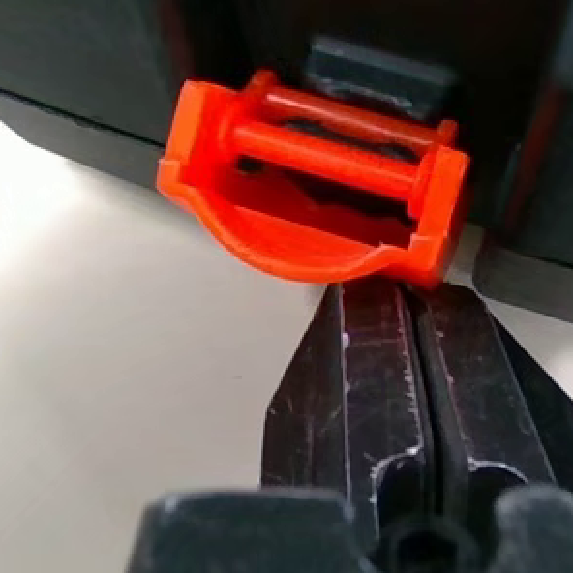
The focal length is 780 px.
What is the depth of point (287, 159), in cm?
6.9
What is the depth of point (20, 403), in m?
0.110
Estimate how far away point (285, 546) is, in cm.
4.7
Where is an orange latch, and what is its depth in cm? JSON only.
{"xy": [326, 192], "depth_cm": 7.5}
